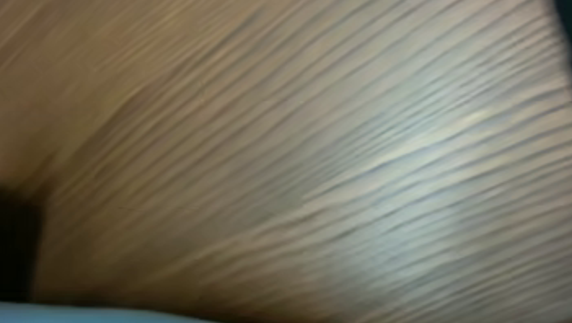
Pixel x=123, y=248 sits 385 mm from the camera.
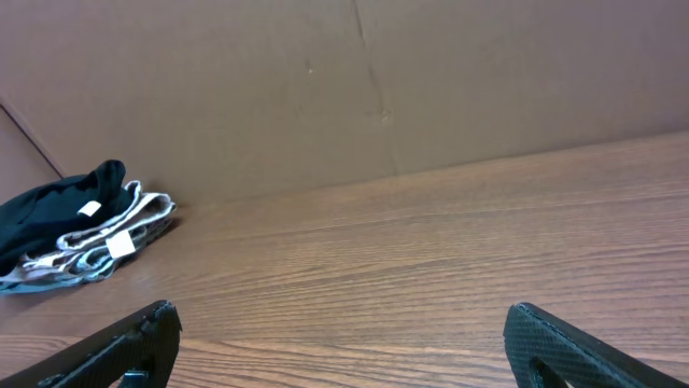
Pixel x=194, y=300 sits 472 mm from the camera.
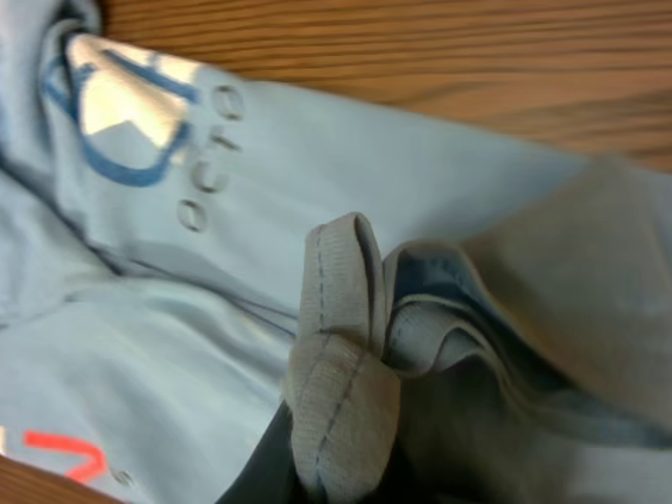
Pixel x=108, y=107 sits 207 mm from the camera.
